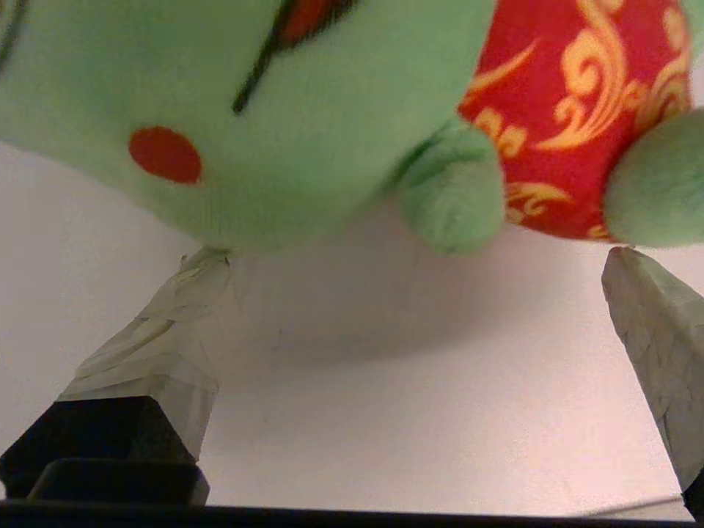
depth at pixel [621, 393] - 0.14 metres
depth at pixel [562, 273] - 0.14 metres
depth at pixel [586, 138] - 0.10 metres
